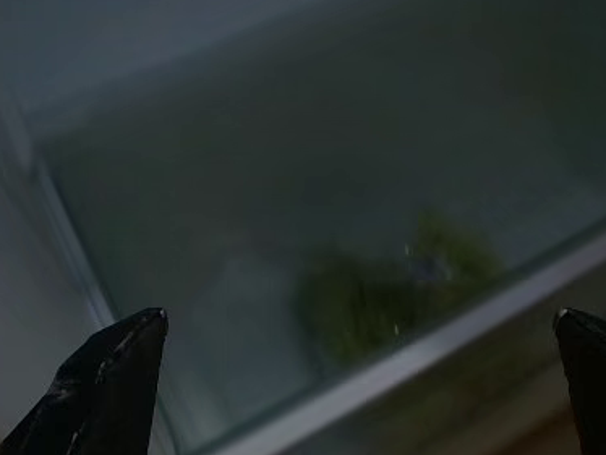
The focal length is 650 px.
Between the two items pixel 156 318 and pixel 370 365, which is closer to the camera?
pixel 156 318

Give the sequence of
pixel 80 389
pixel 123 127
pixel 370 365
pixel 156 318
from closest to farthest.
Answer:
pixel 80 389 → pixel 156 318 → pixel 370 365 → pixel 123 127

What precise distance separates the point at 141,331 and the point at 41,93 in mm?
348

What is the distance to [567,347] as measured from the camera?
10.4 centimetres

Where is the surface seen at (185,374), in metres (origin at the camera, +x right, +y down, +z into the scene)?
(-0.060, 0.075, 0.329)

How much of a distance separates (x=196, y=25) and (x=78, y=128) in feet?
0.362

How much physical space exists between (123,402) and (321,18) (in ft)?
1.347

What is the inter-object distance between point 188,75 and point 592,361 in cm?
37.0

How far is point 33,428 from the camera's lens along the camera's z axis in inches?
2.91

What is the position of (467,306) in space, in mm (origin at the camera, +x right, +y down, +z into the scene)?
(81, 39, 319)

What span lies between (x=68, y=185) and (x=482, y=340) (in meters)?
0.244

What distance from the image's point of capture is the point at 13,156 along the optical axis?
34.1cm

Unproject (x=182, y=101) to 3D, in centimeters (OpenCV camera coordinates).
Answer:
(-7.7, -8.0, 41.5)

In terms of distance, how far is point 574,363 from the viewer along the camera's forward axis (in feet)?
0.333

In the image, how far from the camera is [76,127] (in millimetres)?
395

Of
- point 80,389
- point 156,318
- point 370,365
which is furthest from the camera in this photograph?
point 370,365

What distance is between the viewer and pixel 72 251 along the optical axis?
33.8 cm

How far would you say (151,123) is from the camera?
404 mm

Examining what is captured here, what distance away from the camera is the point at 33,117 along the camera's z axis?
39.1cm

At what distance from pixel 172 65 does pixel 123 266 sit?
14.8 cm

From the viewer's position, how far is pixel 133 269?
0.351m
